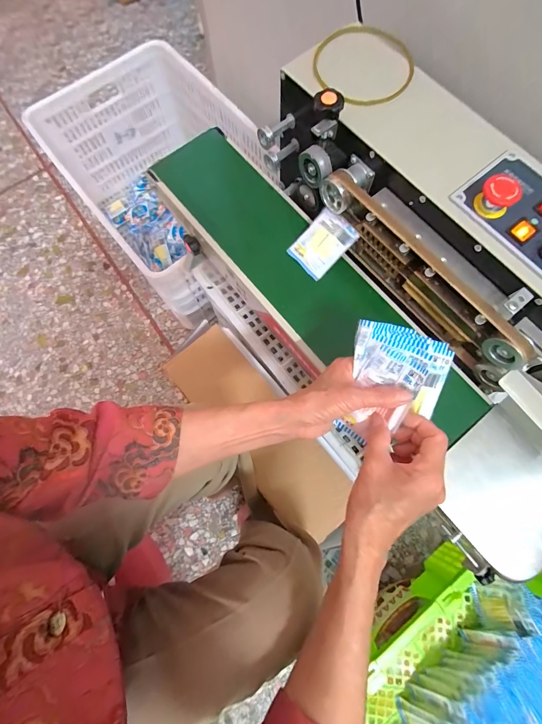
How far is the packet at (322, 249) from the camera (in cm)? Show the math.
Endpoints: (345, 219), (301, 266)
Actual size ≈ 9.6 cm
Size in the image = √((345 − 301)² + (266 − 219)²) = 64 px
Focal length ≈ 320 px
Depth = focal length × actual size / size in the image = 320 × 9.6 / 64 = 48.0 cm
